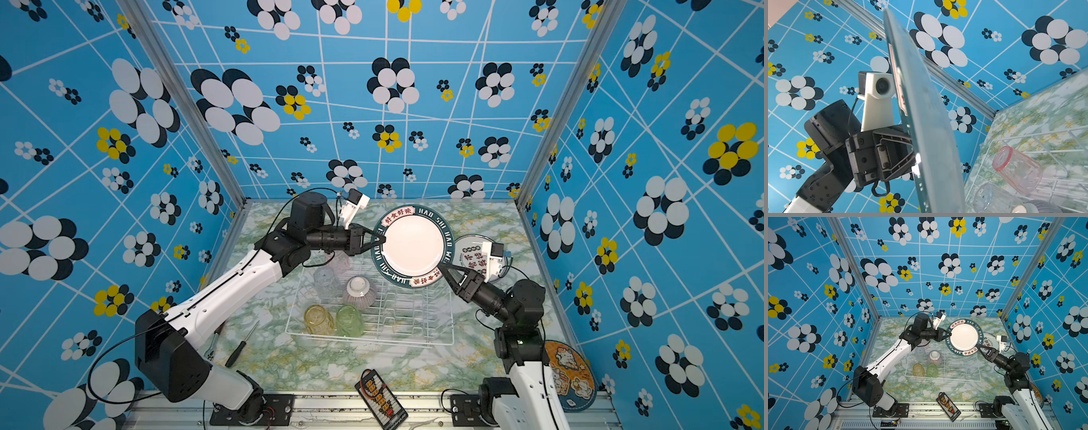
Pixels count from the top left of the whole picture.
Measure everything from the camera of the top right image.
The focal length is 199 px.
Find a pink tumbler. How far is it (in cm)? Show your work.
Position in the image: (1017, 168)
Edge pixels: (1006, 181), (1029, 156)
Span in pixels = sqrt((1029 - 1006)^2 + (181 - 156)^2) = 34 px
Physical span: about 7.5 cm
Distance = focal length * physical span / span in pixels = 199 * 7.5 / 34 = 43.9 cm
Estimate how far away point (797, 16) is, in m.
0.78
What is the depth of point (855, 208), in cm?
76.7
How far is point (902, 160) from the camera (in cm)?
25.7
